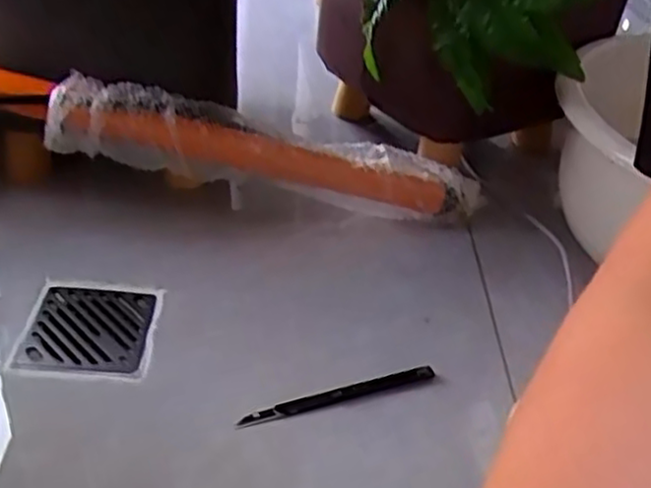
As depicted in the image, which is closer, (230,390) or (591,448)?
(591,448)

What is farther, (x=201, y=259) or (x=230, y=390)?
(x=201, y=259)

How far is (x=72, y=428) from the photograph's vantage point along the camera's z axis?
51.4cm

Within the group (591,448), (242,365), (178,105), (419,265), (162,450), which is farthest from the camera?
(419,265)

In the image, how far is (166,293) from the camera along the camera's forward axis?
634 millimetres

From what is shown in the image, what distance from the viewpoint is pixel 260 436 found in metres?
0.531

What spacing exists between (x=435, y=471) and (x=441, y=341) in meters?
0.120

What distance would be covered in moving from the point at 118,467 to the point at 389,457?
0.626 feet

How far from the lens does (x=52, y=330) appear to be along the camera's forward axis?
59.0 cm

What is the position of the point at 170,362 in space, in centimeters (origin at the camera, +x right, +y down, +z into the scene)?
(-12.2, 9.4, 57.3)

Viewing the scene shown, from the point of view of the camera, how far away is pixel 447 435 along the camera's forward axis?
547 millimetres

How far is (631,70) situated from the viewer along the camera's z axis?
29.56 inches

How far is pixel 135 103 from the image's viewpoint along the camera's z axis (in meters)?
0.634

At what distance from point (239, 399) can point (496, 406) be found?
0.198 meters

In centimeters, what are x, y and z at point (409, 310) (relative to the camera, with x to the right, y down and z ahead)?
(7.3, 5.8, 63.8)

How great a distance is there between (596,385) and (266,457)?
32.6 centimetres

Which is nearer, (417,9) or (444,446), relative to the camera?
(444,446)

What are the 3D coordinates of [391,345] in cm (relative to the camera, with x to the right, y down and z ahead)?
(5.5, 8.4, 60.3)

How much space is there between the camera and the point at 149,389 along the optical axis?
0.548 meters

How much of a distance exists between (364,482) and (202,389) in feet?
0.463

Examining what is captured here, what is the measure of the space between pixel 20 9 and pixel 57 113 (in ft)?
0.440

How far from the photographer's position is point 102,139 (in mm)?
638

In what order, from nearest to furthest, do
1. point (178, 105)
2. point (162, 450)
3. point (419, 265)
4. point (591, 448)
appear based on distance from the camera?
point (591, 448) → point (162, 450) → point (178, 105) → point (419, 265)
